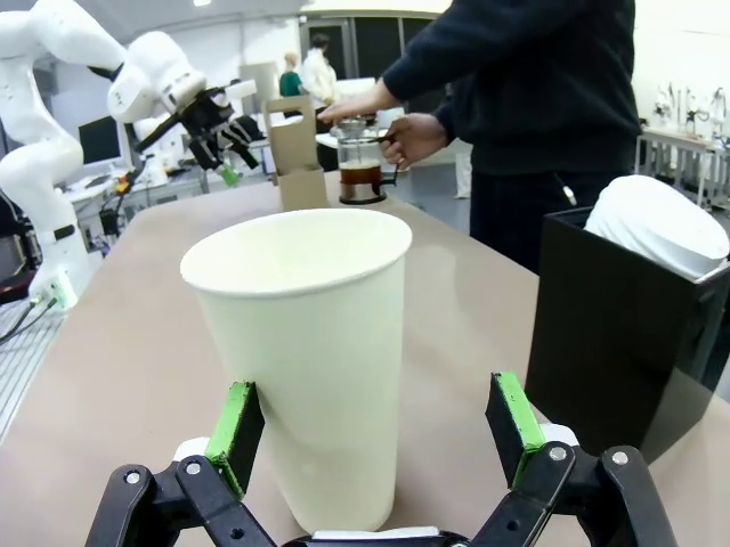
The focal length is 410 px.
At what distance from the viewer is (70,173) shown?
2.598 ft

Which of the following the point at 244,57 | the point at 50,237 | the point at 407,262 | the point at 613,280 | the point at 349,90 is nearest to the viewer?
the point at 613,280

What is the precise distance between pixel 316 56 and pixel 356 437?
4720mm

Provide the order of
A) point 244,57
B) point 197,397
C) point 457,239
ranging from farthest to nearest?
point 244,57
point 457,239
point 197,397

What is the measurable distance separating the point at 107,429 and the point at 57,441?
0.054 meters

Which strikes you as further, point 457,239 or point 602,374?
point 457,239

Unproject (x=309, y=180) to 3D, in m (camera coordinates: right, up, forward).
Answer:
(-0.096, 0.180, 0.713)

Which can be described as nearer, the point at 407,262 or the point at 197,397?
the point at 197,397

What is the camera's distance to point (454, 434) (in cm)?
27.1

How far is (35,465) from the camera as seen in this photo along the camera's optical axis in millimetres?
239

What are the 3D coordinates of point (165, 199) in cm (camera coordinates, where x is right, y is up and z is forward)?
(-112.9, 47.4, 215.3)

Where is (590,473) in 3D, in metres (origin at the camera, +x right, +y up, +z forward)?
(0.055, -0.046, 0.083)

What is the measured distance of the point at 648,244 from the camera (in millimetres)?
177

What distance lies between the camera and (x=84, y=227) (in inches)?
86.03

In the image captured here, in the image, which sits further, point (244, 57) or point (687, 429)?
point (244, 57)

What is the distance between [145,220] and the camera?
91.0cm

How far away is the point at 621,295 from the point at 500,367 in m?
0.158

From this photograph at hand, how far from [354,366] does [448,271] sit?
38.5cm

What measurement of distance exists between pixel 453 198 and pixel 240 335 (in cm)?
426.1

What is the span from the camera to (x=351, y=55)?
603.6cm

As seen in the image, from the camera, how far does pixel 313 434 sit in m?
0.149

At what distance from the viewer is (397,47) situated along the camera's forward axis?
6.114 m

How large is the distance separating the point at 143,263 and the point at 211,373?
0.387 meters
